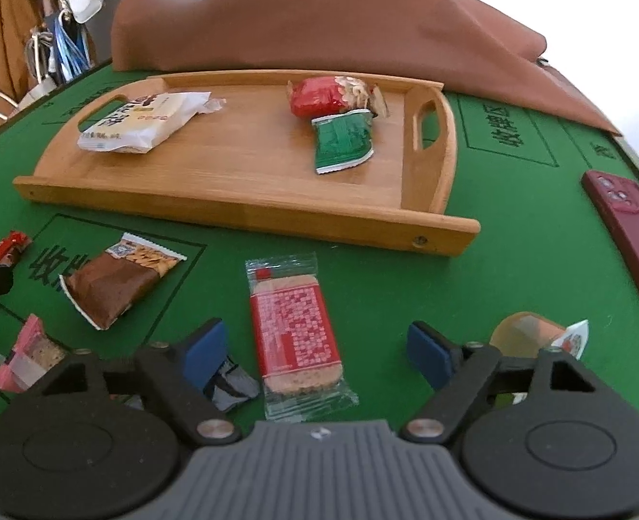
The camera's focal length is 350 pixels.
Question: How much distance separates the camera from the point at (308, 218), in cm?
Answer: Approximately 19.6 centimetres

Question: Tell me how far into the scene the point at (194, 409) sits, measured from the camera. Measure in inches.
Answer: Approximately 2.5 inches

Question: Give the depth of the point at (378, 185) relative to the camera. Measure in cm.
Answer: Approximately 23.6 centimetres

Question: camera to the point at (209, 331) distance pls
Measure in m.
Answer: Approximately 0.114 metres

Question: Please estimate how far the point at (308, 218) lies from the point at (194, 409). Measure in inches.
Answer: Approximately 5.6 inches

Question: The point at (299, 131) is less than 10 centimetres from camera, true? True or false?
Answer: False

